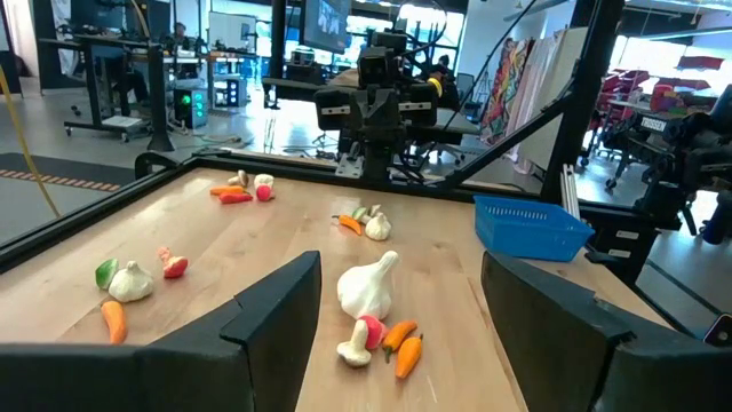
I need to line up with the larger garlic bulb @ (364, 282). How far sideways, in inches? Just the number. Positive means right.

-0.6

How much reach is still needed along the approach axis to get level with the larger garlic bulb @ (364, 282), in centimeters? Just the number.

21.5

